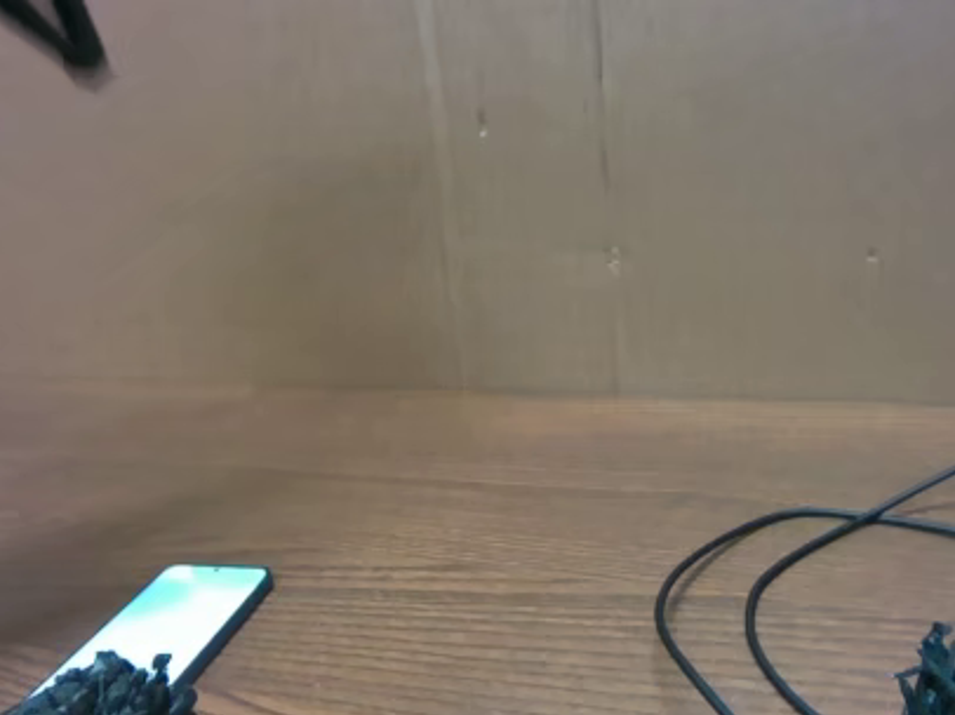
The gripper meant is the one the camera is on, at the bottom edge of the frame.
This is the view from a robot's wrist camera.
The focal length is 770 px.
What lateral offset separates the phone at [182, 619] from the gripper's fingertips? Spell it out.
Left by twenty centimetres.

